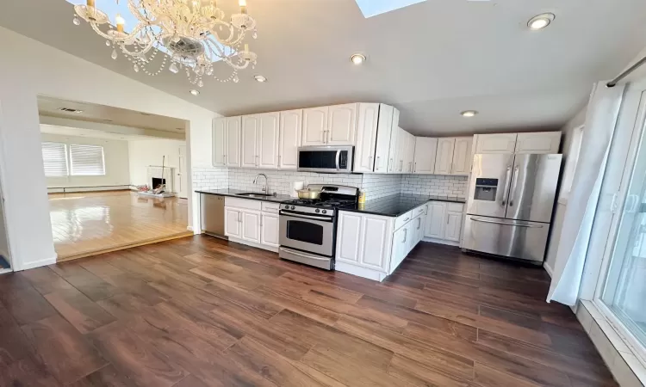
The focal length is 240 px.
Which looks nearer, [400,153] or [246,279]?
[246,279]

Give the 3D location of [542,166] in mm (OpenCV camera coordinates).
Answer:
(3187, -395, 3508)

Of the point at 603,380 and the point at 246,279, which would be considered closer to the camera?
the point at 603,380

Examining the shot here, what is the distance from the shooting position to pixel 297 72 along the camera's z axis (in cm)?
297

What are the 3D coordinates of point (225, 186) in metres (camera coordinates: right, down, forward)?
(-2.11, -0.16, 5.21)

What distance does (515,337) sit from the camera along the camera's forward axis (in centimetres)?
207

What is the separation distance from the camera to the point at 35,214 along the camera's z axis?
2.98 meters

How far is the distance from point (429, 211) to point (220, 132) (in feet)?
14.1

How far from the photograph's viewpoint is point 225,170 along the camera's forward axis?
16.8 ft

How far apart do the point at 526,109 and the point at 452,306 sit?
2.75 meters

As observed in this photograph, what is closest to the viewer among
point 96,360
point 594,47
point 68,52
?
point 96,360

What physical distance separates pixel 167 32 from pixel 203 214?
11.7 ft

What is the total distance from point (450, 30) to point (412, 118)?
193 cm

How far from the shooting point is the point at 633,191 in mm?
2117

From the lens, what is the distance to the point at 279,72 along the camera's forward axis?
3031 millimetres

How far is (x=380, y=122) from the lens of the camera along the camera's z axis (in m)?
3.28

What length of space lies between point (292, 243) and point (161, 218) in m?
3.91

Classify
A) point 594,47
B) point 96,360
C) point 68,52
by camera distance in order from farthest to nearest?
point 68,52
point 594,47
point 96,360

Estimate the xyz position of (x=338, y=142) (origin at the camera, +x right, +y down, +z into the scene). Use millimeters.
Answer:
(215, -729, 3434)

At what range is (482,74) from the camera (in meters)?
2.51

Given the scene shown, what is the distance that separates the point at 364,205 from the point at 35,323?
344 centimetres

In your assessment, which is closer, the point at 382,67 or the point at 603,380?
the point at 603,380

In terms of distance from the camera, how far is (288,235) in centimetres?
351
